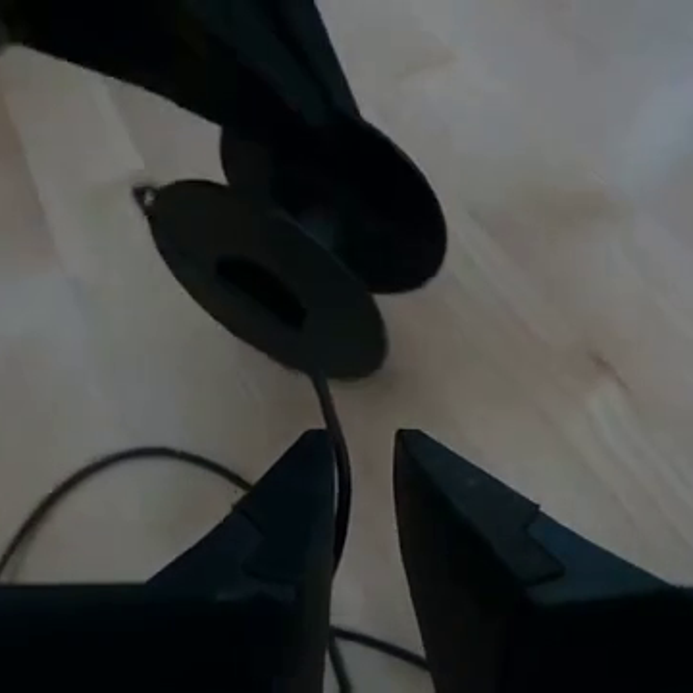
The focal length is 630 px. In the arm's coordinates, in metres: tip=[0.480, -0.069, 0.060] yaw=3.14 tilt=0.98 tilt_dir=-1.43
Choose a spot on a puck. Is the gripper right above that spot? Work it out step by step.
Puck: at (262, 274)
Spot straight below the gripper: (390, 552)
Gap right in the picture: about -0.024 m
Gap up in the picture: about 0.060 m
Picture right, in the arm's axes = (cos(yaw), sin(yaw)) = (cos(3.14), sin(3.14)) = (-1.000, 0.002)
Picture up, in the arm's axes = (-sin(yaw), cos(yaw)) = (-0.002, -1.000)
Move = gap right * picture right + gap up * picture up = -0.024 * (-1.000, 0.002) + 0.060 * (-0.002, -1.000) = (0.024, -0.060) m
Target = tip + move = (0.480, -0.069) + (0.024, -0.060) = (0.504, -0.129) m
Length of the move = sqrt(0.024^2 + (-0.060)^2) = 0.065 m
Lined up (within 0.02 m)? 0.065 >= 0.02, so no
